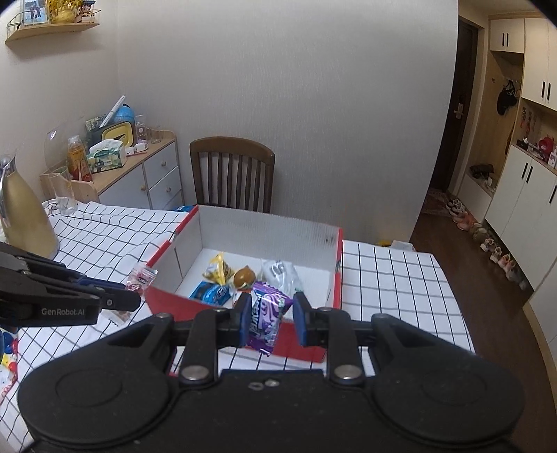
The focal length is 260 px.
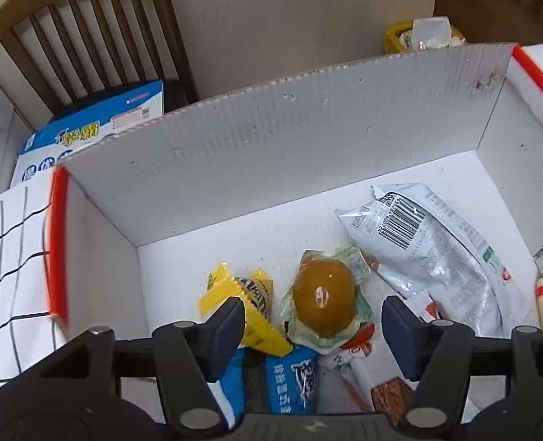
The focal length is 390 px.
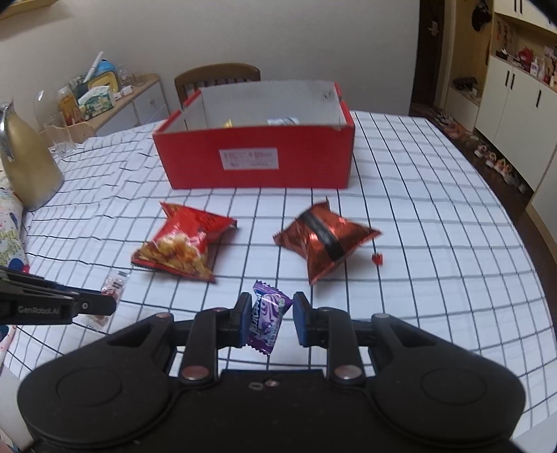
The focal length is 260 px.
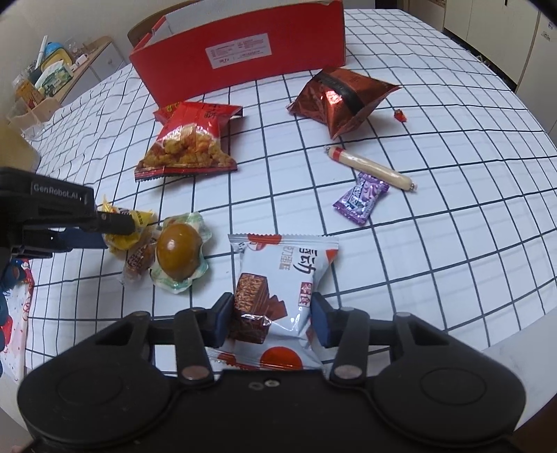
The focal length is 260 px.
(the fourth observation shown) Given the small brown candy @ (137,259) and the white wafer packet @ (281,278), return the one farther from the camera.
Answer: The small brown candy.
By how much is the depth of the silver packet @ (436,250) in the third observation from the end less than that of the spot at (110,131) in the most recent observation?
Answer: 133mm.
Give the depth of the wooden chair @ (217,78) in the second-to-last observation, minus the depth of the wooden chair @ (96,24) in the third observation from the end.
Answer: 265mm.
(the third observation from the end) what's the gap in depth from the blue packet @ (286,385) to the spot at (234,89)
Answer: ~915mm.
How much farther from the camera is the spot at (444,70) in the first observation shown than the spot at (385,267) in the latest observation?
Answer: 588mm.
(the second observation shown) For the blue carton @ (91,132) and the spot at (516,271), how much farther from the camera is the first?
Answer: ~555mm.
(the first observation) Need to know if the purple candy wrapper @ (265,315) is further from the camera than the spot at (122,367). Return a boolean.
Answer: True
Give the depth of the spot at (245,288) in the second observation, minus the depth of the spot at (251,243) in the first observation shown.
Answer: -298mm.
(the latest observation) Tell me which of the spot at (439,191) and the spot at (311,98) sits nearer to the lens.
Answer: The spot at (439,191).
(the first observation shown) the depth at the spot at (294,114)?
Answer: ~1040mm.
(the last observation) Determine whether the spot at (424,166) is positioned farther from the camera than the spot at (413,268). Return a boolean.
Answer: True
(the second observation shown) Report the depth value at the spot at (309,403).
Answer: ~182mm.
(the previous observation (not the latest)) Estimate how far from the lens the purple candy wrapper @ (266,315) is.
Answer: ~132mm.
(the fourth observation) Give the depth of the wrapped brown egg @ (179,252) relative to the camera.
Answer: ~189mm.
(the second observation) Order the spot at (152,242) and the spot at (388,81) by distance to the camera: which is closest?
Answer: The spot at (388,81).
